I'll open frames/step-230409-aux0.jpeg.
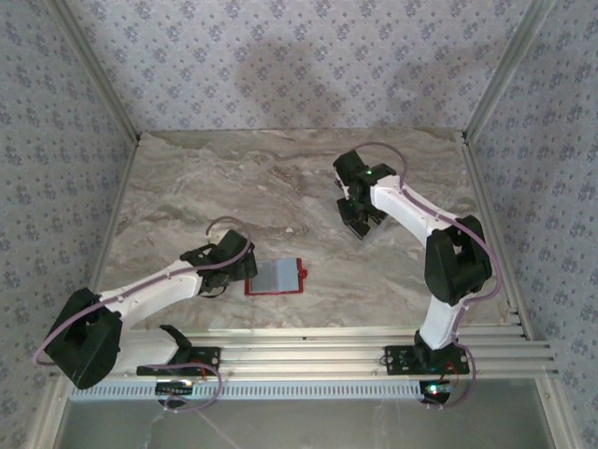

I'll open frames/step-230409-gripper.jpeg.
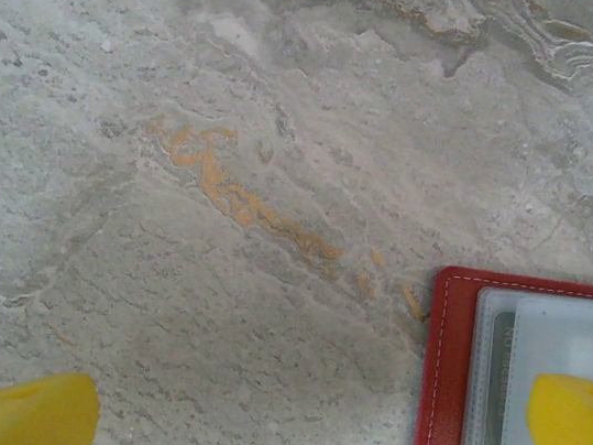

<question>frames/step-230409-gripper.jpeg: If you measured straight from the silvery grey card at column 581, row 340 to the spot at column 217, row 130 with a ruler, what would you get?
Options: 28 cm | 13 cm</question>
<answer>13 cm</answer>
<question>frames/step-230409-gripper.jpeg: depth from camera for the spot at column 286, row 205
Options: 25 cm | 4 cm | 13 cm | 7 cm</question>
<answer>13 cm</answer>
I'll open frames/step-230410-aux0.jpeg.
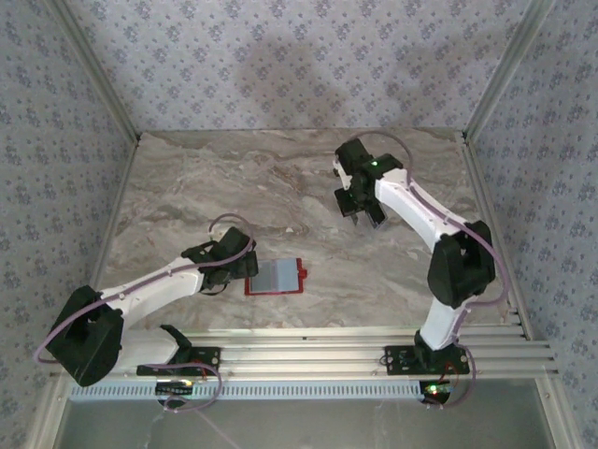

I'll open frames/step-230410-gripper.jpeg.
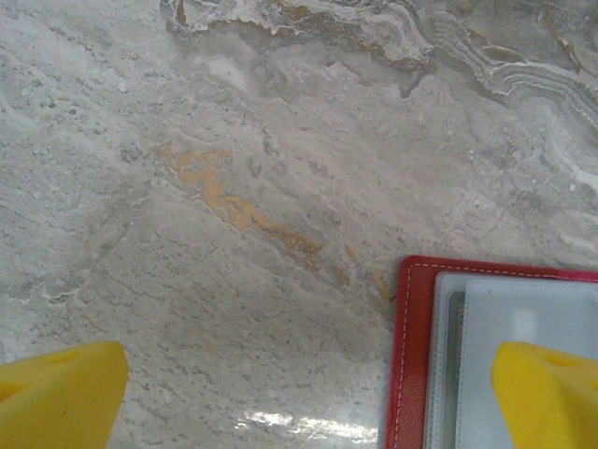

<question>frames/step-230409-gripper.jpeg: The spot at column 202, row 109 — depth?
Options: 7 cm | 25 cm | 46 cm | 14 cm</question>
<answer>14 cm</answer>
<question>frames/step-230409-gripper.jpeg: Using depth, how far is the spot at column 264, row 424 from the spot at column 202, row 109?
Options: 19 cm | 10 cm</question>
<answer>10 cm</answer>
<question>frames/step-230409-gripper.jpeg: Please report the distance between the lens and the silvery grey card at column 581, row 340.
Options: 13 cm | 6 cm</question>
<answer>13 cm</answer>
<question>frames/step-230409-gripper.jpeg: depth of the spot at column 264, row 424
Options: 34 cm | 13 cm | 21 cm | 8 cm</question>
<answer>13 cm</answer>
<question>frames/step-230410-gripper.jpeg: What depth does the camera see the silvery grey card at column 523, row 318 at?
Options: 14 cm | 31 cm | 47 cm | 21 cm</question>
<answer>14 cm</answer>
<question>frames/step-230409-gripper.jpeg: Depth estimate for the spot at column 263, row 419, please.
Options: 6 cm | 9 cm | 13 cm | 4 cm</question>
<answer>13 cm</answer>
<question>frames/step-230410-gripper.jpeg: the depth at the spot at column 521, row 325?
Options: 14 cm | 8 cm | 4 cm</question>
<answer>14 cm</answer>
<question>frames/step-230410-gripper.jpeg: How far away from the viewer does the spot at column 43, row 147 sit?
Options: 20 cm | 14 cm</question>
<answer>14 cm</answer>
